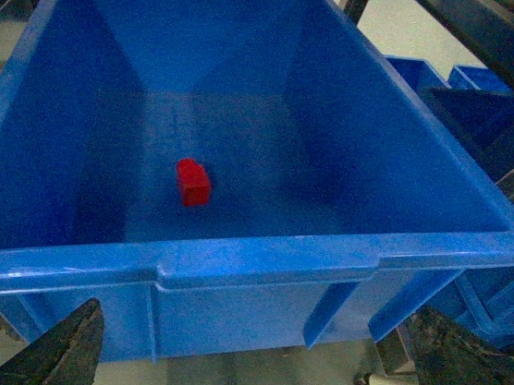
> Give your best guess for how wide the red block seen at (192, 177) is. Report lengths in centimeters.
3.7 centimeters
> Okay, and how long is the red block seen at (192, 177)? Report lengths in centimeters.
5.6 centimeters
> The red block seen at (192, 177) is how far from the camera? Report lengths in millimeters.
433 millimeters
